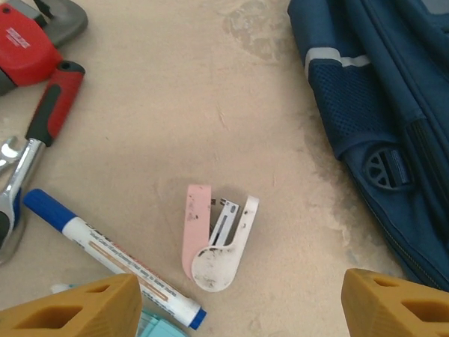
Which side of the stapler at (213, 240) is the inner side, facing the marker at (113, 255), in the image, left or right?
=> Left.
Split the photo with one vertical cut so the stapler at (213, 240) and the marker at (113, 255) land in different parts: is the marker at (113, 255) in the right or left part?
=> Left.
